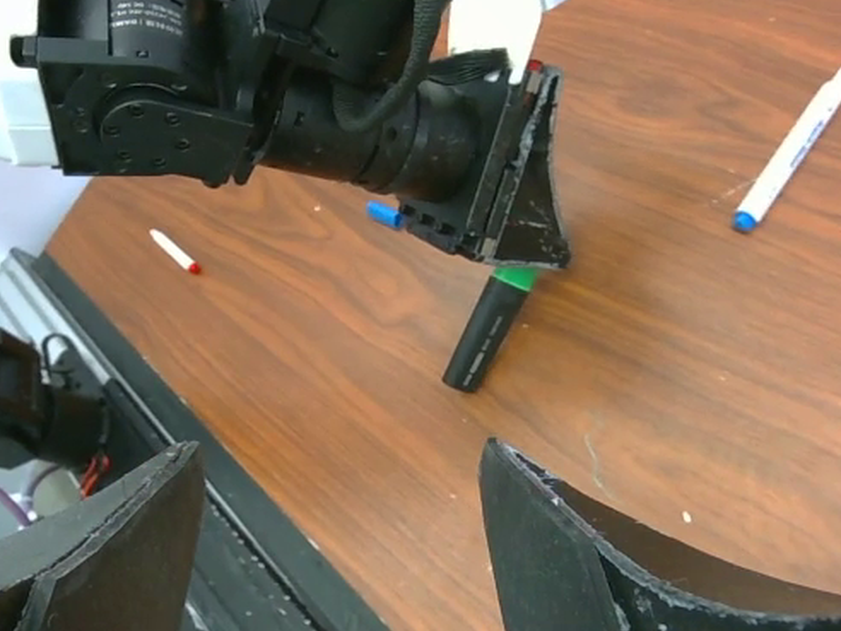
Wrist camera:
Which side of the green-capped black marker at 508,286, right or left from the camera's view, can a gripper come in from sideways with no risk of bumping the white marker at 831,94?
[a] left
[b] right
Answer: [a] left
To approach the green-capped black marker at 508,286 from its side facing away from the gripper, should you come in from the right or left, in the camera's view?
[a] left
[b] right
Answer: [b] right
Measuring horizontal pixel position from the image's left edge, is the blue cap at 378,211 nearer to that edge than the white marker at 831,94?
[a] yes
[b] no
Answer: [a] yes
Sliding a ruler held flat across the picture from its bottom edge upward, which of the white marker at 831,94 or the blue cap at 378,211 does the ruler reach first?
[a] the blue cap
[b] the white marker
Answer: [a] the blue cap
